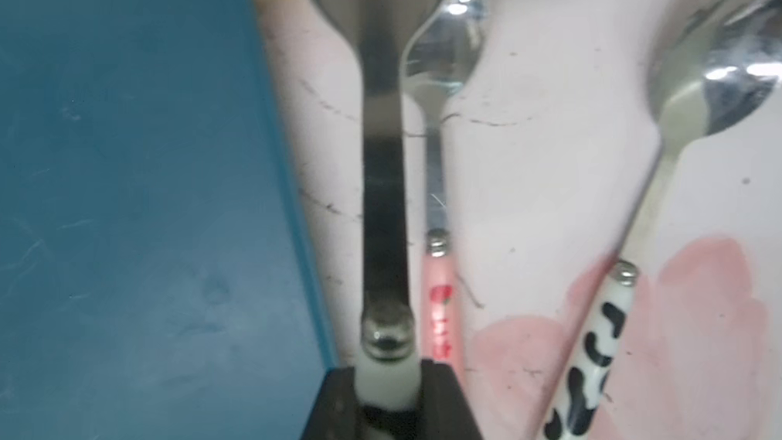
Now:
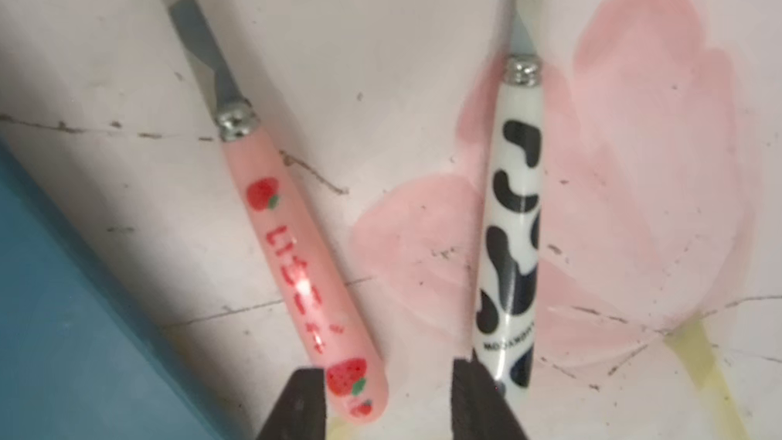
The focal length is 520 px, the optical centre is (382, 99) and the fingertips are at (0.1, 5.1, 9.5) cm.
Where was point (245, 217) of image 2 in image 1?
[421, 302]
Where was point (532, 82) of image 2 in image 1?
[629, 283]
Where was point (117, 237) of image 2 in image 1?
[330, 283]
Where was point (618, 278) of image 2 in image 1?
[648, 437]
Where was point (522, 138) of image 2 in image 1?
[613, 317]
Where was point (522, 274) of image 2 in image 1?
[586, 408]
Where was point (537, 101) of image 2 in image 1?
[629, 296]
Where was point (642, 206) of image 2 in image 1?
[679, 391]
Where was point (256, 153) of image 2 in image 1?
[443, 266]
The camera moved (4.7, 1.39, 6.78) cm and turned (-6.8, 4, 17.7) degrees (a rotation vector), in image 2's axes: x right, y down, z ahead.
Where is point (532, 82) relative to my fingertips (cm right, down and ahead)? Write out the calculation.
Match in image 1: (629, 283)
Lens distortion: small
Without the rotation = (629, 283) rotated by (6.8, -4, -17.7) degrees = (613, 140)
Disparity in x = 613 - 532 = 81 px
Pixels from centre = 613 - 382 = 231 px
Depth = (focal length * move right - pixels from centre * move ahead) / disparity = (520 * 4.7 - 231 * 6.78) / 81 = (2444 - 1566.18) / 81 = 877.82 / 81 = 10.8 cm
Right of the camera = (x - centre x) * depth / focal length = (532 - 382) * 10.8 / 520 = 3.1 cm
Down from the camera = (y - centre y) * depth / focal length = (82 - 99) * 10.8 / 520 = -0.4 cm
Offset = (right, down, depth) - fingertips = (3.1, -0.4, 10.8) - (0.1, 5.1, 9.5) = (3.0, -5.5, 1.3) cm
Is that point where the fingertips would close? no
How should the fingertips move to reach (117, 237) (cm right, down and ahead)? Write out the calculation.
Match in image 1: (330, 283)
Lens distortion: small
Without the rotation = (330, 283) rotated by (6.8, -4, -17.7) degrees = (344, 230)
Disparity in x = 344 - 117 = 227 px
Pixels from centre = 344 - 382 = -38 px
Depth = (focal length * move right - pixels from centre * move ahead) / disparity = (520 * 4.7 - (-38) * 6.78) / 227 = (2444 - (-257.64)) / 227 = 2701.64 / 227 = 11.9 cm
Right of the camera ≈ -6.1 cm
Down from the camera ≈ 2.9 cm
Offset = (right, down, depth) - fingertips = (-6.1, 2.9, 11.9) - (0.1, 5.1, 9.5) = (-6.2, -2.2, 2.4) cm
Is that point where the fingertips would close? no
